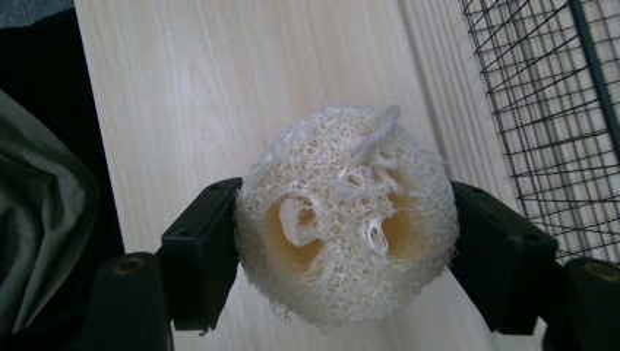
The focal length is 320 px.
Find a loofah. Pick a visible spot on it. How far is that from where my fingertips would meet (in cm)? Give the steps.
Where the fingertips would meet: pixel (334, 193), depth ≈ 11.2 cm
Loofah: pixel (347, 224), depth ≈ 7.2 cm
Ahead = object depth − fingertip depth = 7.2 − 11.2 = -4.0 cm
Right of the fingertips ≈ 0.0 cm
Down from the fingertips ≈ 0.5 cm
Total distance = √(ahead² + right² + down²) = √((-4.0)² + 0.0² + 0.5²) = 4.0 cm
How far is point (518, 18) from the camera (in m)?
0.198
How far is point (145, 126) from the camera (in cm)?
20.7
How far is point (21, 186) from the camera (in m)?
0.285
